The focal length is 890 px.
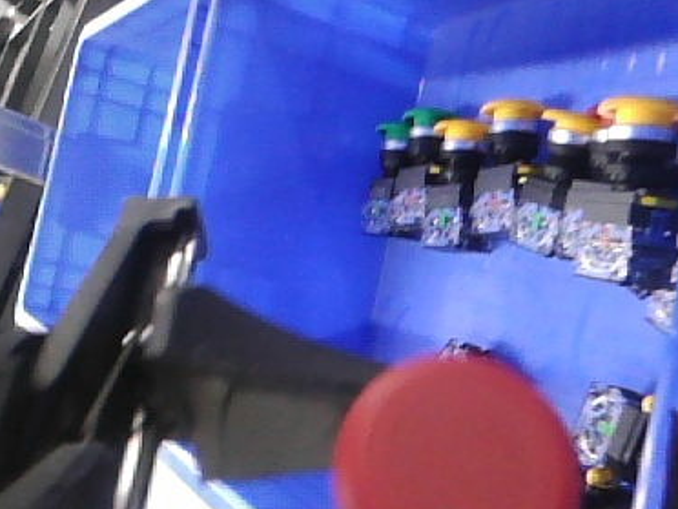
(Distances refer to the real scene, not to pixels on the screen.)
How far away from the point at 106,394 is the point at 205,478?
0.02 m

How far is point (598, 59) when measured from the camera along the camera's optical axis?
1.495 feet

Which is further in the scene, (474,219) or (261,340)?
(474,219)

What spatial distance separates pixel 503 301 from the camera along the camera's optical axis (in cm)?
48.2

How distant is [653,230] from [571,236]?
0.232 ft

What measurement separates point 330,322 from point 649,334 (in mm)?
251

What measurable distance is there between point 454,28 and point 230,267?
214 millimetres

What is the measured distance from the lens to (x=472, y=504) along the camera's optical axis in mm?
120

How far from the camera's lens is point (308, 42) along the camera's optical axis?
23.01 inches

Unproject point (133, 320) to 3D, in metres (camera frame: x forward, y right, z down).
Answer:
(0.186, -0.042, 0.013)

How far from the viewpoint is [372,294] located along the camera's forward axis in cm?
60.5

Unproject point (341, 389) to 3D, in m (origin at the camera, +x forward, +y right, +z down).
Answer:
(0.149, 0.000, 0.022)

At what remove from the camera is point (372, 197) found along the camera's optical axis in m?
0.59

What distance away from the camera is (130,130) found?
0.98 meters

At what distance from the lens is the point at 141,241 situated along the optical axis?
0.19 m

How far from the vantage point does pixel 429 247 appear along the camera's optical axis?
531mm

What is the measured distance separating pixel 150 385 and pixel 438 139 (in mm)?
394

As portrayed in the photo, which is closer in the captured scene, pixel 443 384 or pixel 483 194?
pixel 443 384

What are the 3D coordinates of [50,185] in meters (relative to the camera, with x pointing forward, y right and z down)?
(0.936, -0.296, -0.071)

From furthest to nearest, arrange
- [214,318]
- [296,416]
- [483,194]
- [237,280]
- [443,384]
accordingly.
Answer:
[237,280], [483,194], [214,318], [296,416], [443,384]

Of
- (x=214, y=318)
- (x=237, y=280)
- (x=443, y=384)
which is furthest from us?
(x=237, y=280)

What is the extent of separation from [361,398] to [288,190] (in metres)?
0.46
